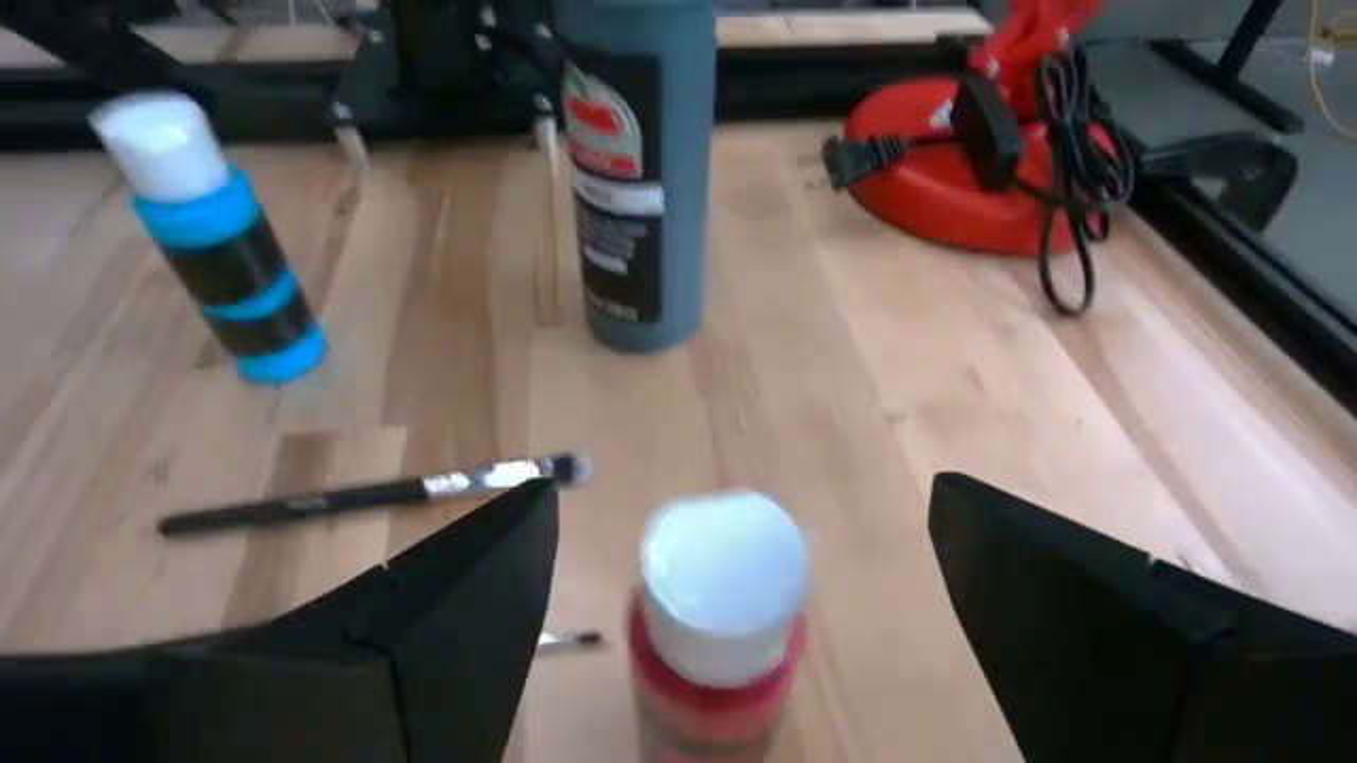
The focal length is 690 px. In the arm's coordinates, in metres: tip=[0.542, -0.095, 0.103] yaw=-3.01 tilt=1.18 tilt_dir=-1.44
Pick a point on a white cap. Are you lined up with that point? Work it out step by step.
White cap: pixel (724, 547)
Spot straight below the gripper: (757, 521)
Offset right in the picture ≈ -0.006 m
Offset up in the picture ≈ -0.005 m
Picture right, in the arm's axes = (cos(yaw), sin(yaw)) = (cos(-3.01), sin(-3.01)) = (-0.991, -0.131)
Picture up, in the arm's axes = (-sin(yaw), cos(yaw)) = (0.131, -0.991)
Move = offset right × picture right + offset up × picture up = -0.006 × (-0.991, -0.131) + (-0.005) × (0.131, -0.991) = (0.005, 0.006) m
Goal = tip + move = (0.542, -0.095) + (0.005, 0.006) = (0.547, -0.089) m
Distance to move = √(0.005² + 0.006²) = 0.008 m
Lined up (within 0.02 m)? 0.008 < 0.02, so yes
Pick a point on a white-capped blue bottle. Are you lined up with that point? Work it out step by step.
White-capped blue bottle: pixel (196, 202)
Spot straight below the gripper: (757, 521)
Offset right in the picture ≈ -0.168 m
Offset up in the picture ≈ 0.126 m
Picture right, in the arm's axes = (cos(yaw), sin(yaw)) = (cos(-3.01), sin(-3.01)) = (-0.991, -0.131)
Picture up, in the arm's axes = (-sin(yaw), cos(yaw)) = (0.131, -0.991)
Move = offset right × picture right + offset up × picture up = -0.168 × (-0.991, -0.131) + 0.126 × (0.131, -0.991) = (0.183, -0.103) m
Goal = tip + move = (0.542, -0.095) + (0.183, -0.103) = (0.725, -0.198) m
Distance to move = √(0.183² + (-0.103)²) = 0.210 m
Lined up (within 0.02 m)? 0.210 ≥ 0.02, so no
